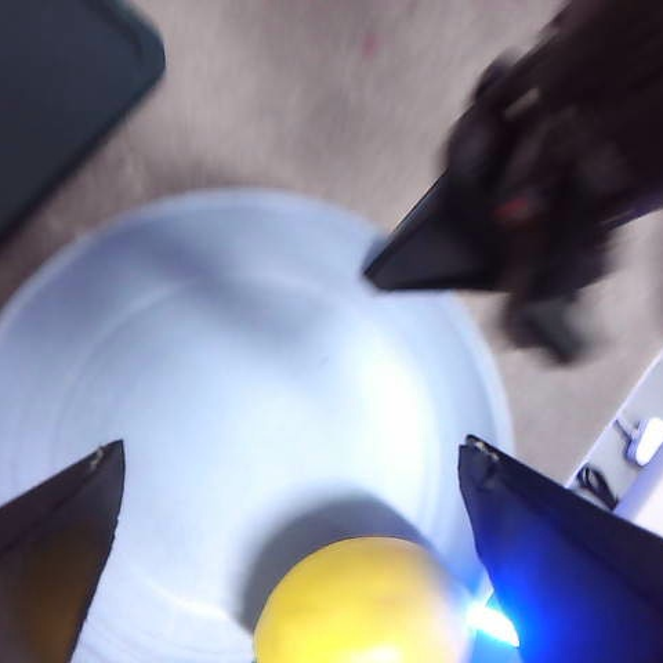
Question: Must the end effector translate rightward to align with the plate @ x=217, y=359? Reply YES or NO.
Answer: NO.

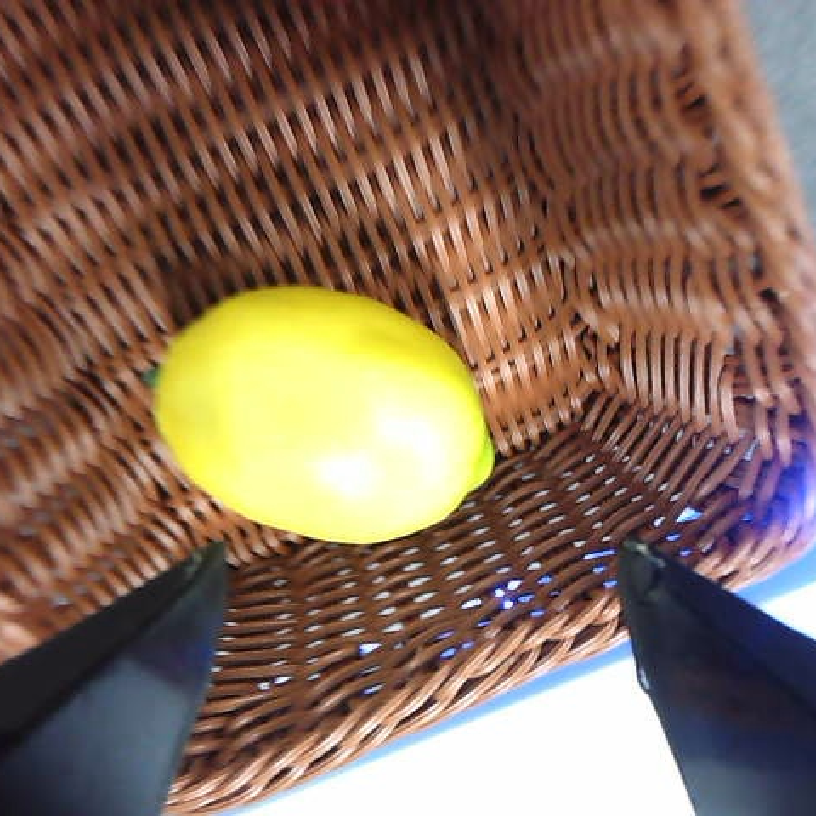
Question: Must the end effector translate rightward to align with the lemon? Reply YES or NO.
Answer: NO.

